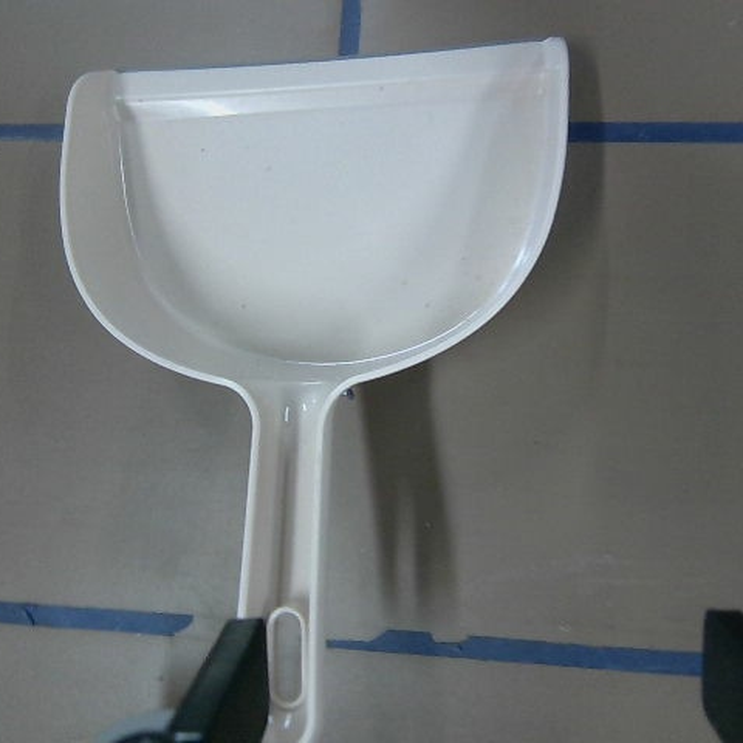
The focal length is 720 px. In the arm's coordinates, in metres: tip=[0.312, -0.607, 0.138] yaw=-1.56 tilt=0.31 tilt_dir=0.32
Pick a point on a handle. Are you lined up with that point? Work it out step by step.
Handle: at (284, 519)
Spot straight below the gripper: (490, 570)
Error right in the image ≈ -0.072 m
Error up in the image ≈ 0.024 m
Image right, in the arm's axes = (cos(yaw), sin(yaw)) = (cos(-1.56), sin(-1.56)) = (0.011, -1.000)
Image up, in the arm's axes = (-sin(yaw), cos(yaw)) = (1.000, 0.011)
Move = error right × image right + error up × image up = -0.072 × (0.011, -1.000) + 0.024 × (1.000, 0.011) = (0.023, 0.072) m
New position = tip + move = (0.312, -0.607) + (0.023, 0.072) = (0.335, -0.535) m
Distance to move = √(0.023² + 0.072²) = 0.076 m
Lined up (within 0.02 m)? 0.076 ≥ 0.02, so no
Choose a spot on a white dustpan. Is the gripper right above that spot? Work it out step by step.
White dustpan: at (287, 231)
Spot straight below the gripper: (490, 570)
Error right in the image ≈ -0.085 m
Error up in the image ≈ 0.150 m
Image right, in the arm's axes = (cos(yaw), sin(yaw)) = (cos(-1.56), sin(-1.56)) = (0.011, -1.000)
Image up, in the arm's axes = (-sin(yaw), cos(yaw)) = (1.000, 0.011)
Move = error right × image right + error up × image up = -0.085 × (0.011, -1.000) + 0.150 × (1.000, 0.011) = (0.149, 0.087) m
New position = tip + move = (0.312, -0.607) + (0.149, 0.087) = (0.461, -0.520) m
Distance to move = √(0.149² + 0.087²) = 0.173 m
Lined up (within 0.02 m)? 0.173 ≥ 0.02, so no
